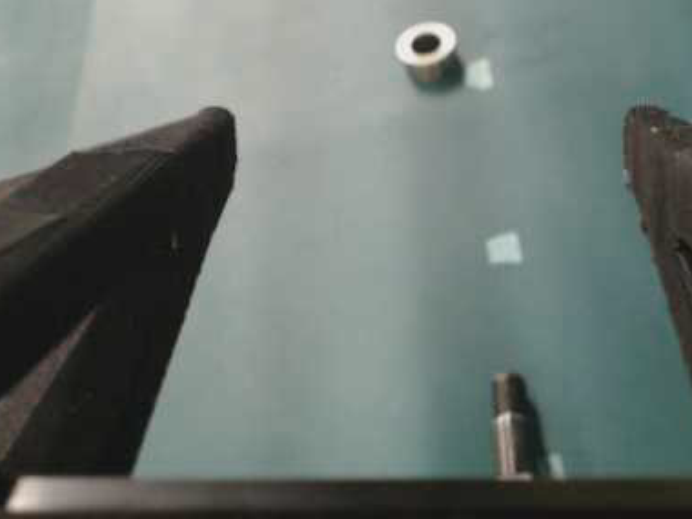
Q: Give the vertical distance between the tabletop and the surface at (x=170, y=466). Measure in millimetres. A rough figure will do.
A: 0mm
